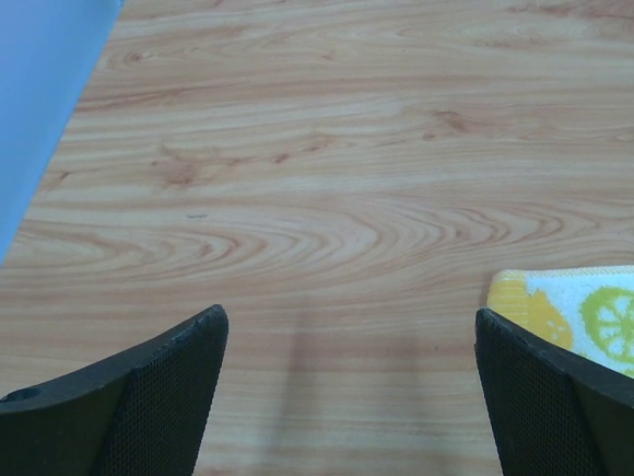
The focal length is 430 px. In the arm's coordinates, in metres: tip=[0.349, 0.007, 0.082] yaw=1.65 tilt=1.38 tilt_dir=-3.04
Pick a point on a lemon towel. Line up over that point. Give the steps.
Lemon towel: pixel (624, 317)
Where the gripper would land: (369, 377)
Gap right in the image: about 0.124 m
Gap up in the image: about 0.024 m
Image right, in the arm's axes = (cos(yaw), sin(yaw)) = (cos(1.65), sin(1.65)) = (-0.079, 0.997)
Image up, in the arm's axes = (-sin(yaw), cos(yaw)) = (-0.997, -0.079)
Move = gap right * image right + gap up * image up = 0.124 * (-0.079, 0.997) + 0.024 * (-0.997, -0.079) = (-0.034, 0.122) m
New position = tip + move = (0.349, 0.007) + (-0.034, 0.122) = (0.315, 0.129) m
Length of the move = sqrt((-0.034)^2 + 0.122^2) = 0.127 m
Lined up before moving (within 0.02 m)? 0.127 >= 0.02, so no
